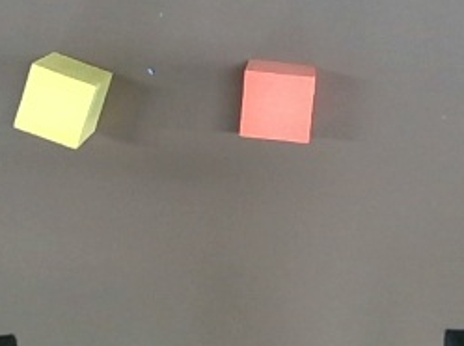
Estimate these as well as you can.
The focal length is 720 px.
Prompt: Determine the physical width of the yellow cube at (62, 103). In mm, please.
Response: I'd put it at 68 mm.

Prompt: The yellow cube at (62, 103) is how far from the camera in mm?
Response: About 632 mm from the camera.

